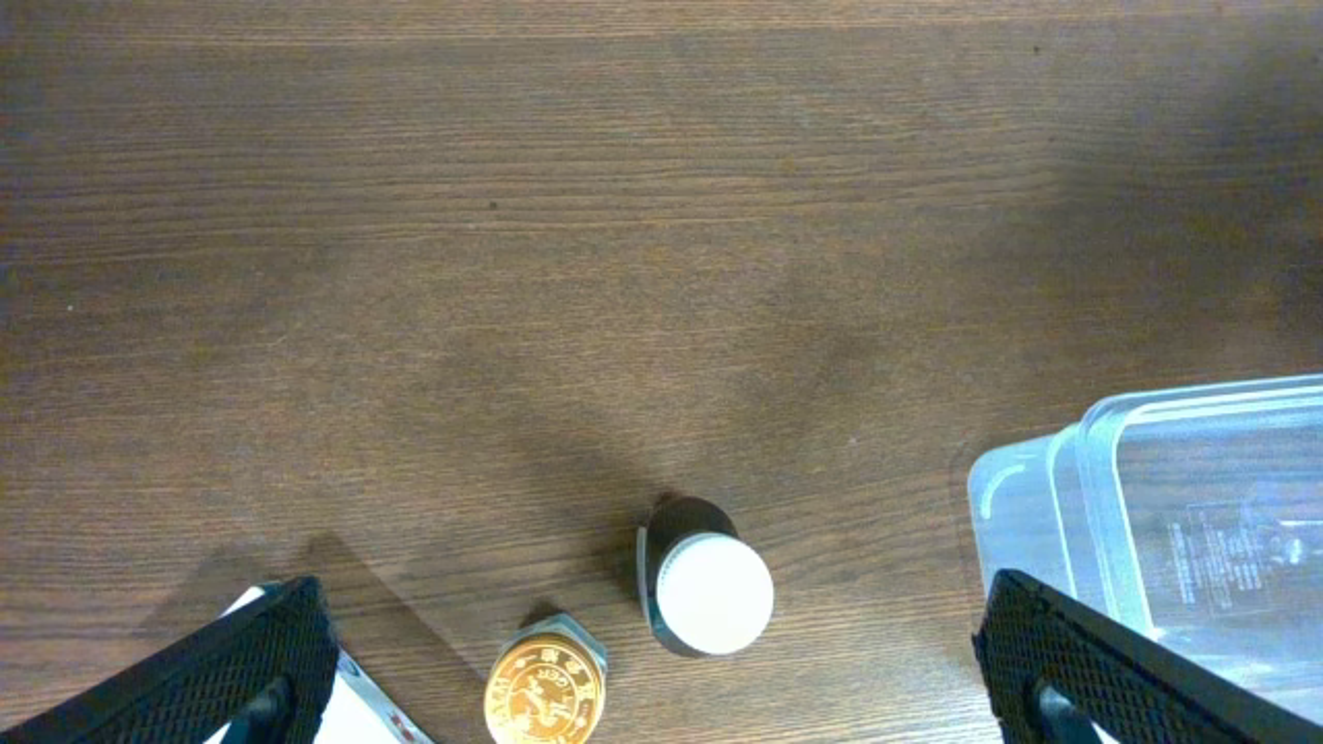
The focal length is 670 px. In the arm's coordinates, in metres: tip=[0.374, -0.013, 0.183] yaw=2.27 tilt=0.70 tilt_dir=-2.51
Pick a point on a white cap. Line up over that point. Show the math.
White cap: at (714, 577)
Where the gripper would land: (631, 563)
Gap right in the image ≈ 0.020 m
Gap up in the image ≈ 0.000 m
Image right, in the arm's axes = (cos(yaw), sin(yaw)) = (cos(2.27), sin(2.27)) = (-0.644, 0.765)
Image up, in the arm's axes = (-sin(yaw), cos(yaw)) = (-0.765, -0.644)
Move = gap right × image right + gap up × image up = 0.020 × (-0.644, 0.765) + 0.000 × (-0.765, -0.644) = (-0.013, 0.015) m
Target = tip + move = (0.374, -0.013) + (-0.013, 0.015) = (0.361, 0.002) m
Length of the move = √((-0.013)² + 0.015²) = 0.01985 m
Lined up before the move (within 0.02 m)? 0.01985 < 0.02, so yes
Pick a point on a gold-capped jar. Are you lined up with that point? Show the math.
Gold-capped jar: at (544, 701)
Where the gripper would land: (631, 563)
Gap right in the image ≈ -0.029 m
Gap up in the image ≈ -0.044 m
Image right, in the arm's axes = (cos(yaw), sin(yaw)) = (cos(2.27), sin(2.27)) = (-0.644, 0.765)
Image up, in the arm's axes = (-sin(yaw), cos(yaw)) = (-0.765, -0.644)
Move = gap right × image right + gap up × image up = -0.029 × (-0.644, 0.765) + (-0.044) × (-0.765, -0.644) = (0.052, 0.006) m
Target = tip + move = (0.374, -0.013) + (0.052, 0.006) = (0.426, -0.007) m
Length of the move = √(0.052² + 0.006²) = 0.052 m
Lined up (within 0.02 m)? 0.052 ≥ 0.02, so no
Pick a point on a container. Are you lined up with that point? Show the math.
Container: at (1150, 507)
Where the gripper would land: (631, 563)
Gap right in the image ≈ 0.236 m
Gap up in the image ≈ 0.026 m
Image right, in the arm's axes = (cos(yaw), sin(yaw)) = (cos(2.27), sin(2.27)) = (-0.644, 0.765)
Image up, in the arm's axes = (-sin(yaw), cos(yaw)) = (-0.765, -0.644)
Move = gap right × image right + gap up × image up = 0.236 × (-0.644, 0.765) + 0.026 × (-0.765, -0.644) = (-0.172, 0.164) m
Target = tip + move = (0.374, -0.013) + (-0.172, 0.164) = (0.202, 0.151) m
Length of the move = √((-0.172)² + 0.164²) = 0.238 m
Lined up (within 0.02 m)? 0.238 ≥ 0.02, so no
